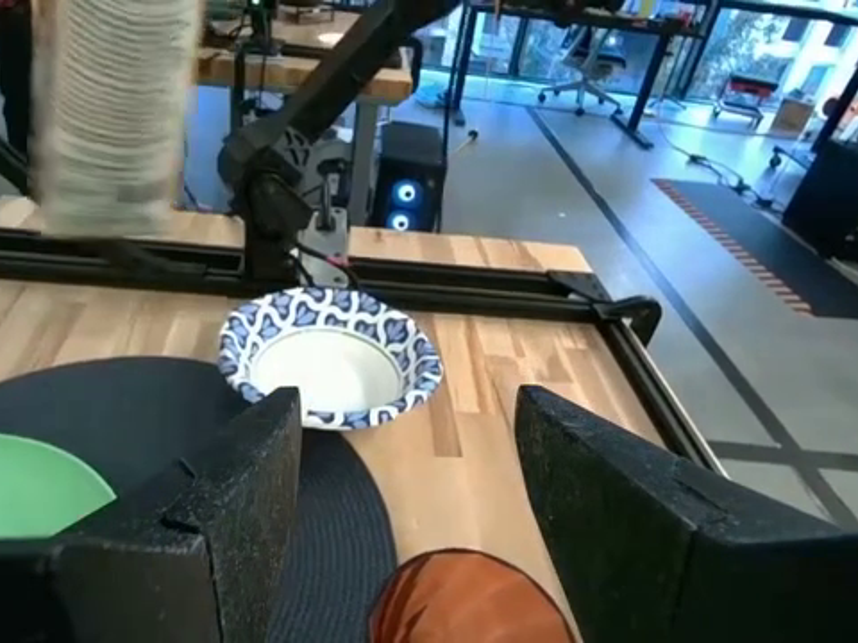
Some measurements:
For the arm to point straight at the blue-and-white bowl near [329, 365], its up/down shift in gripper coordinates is 17.3 centimeters down.
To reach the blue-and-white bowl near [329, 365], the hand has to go left.
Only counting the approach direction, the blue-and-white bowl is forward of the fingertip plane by 39.0 centimeters.
